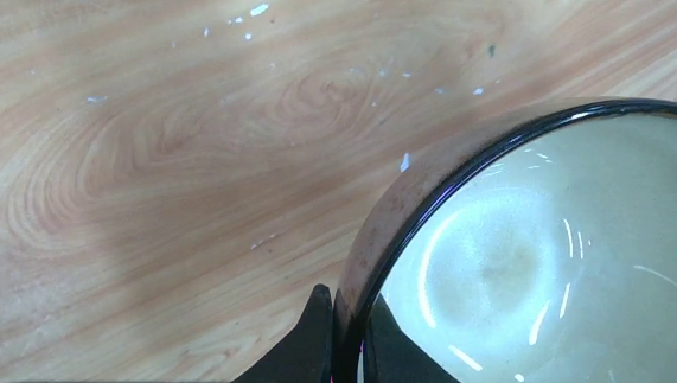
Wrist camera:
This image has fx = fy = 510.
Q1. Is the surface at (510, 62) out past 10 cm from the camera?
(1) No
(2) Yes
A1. (2) Yes

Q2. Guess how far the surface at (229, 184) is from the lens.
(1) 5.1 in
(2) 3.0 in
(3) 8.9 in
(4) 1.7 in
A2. (3) 8.9 in

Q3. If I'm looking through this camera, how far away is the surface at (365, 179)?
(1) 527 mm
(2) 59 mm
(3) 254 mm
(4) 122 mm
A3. (3) 254 mm

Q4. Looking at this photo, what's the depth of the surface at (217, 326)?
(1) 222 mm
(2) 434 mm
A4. (1) 222 mm

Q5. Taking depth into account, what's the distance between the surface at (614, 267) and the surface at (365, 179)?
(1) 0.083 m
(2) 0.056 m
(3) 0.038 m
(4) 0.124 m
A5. (4) 0.124 m

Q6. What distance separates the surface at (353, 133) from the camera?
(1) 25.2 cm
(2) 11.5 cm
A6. (1) 25.2 cm

